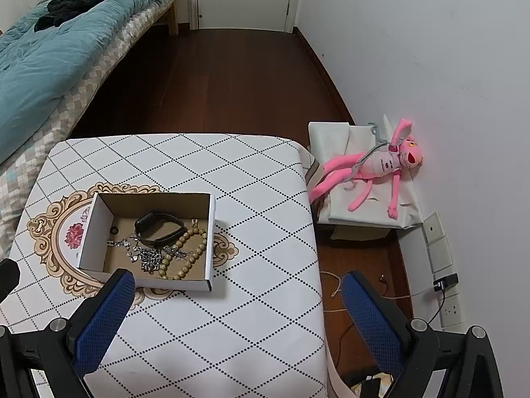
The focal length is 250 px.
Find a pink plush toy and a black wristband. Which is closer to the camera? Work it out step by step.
Pink plush toy: at (370, 165), depth ≈ 72.3 cm
Black wristband: at (144, 223), depth ≈ 34.8 cm
Depths: 34.8 < 72.3
Closer: black wristband
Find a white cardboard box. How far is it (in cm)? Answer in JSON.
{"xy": [119, 210], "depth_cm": 36.3}
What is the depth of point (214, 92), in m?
1.29
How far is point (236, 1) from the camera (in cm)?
159.7
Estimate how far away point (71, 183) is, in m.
0.41
